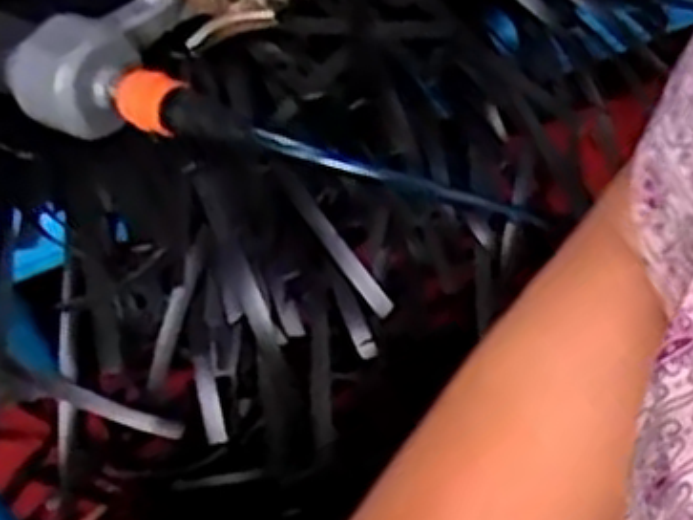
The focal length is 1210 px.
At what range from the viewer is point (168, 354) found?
0.60 metres

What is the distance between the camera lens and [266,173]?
22.48 inches

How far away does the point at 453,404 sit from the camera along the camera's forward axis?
1.225 ft

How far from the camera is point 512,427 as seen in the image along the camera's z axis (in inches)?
13.89

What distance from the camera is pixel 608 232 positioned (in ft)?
1.28

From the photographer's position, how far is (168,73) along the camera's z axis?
0.63m

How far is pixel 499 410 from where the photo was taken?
1.173ft
